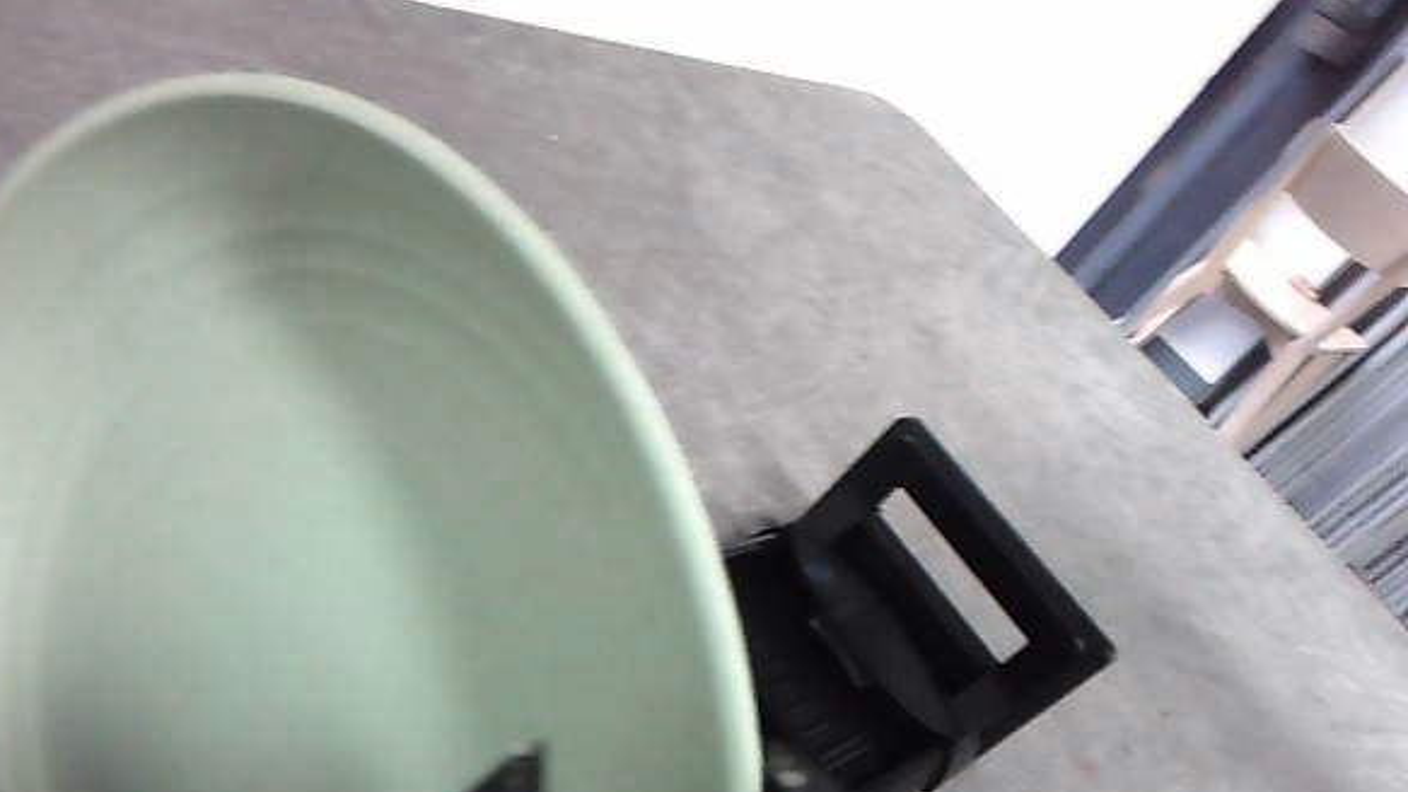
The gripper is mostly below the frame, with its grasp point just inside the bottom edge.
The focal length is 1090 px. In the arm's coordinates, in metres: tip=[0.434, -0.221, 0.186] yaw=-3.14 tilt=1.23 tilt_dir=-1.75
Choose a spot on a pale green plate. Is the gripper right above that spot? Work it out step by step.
Pale green plate: pixel (283, 503)
Going straight down, the gripper lands at: (653, 780)
Offset right in the image: about -0.052 m
Offset up in the image: about 0.073 m
Image right, in the arm's axes = (cos(yaw), sin(yaw)) = (cos(-3.14), sin(-3.14)) = (-1.000, -0.002)
Image up, in the arm's axes = (-sin(yaw), cos(yaw)) = (0.002, -1.000)
Move = offset right * image right + offset up * image up = -0.052 * (-1.000, -0.002) + 0.073 * (0.002, -1.000) = (0.052, -0.073) m
New position = tip + move = (0.434, -0.221) + (0.052, -0.073) = (0.486, -0.294) m
Distance to move = sqrt(0.052^2 + (-0.073)^2) = 0.090 m
Lined up (within 0.02 m)? 0.090 >= 0.02, so no
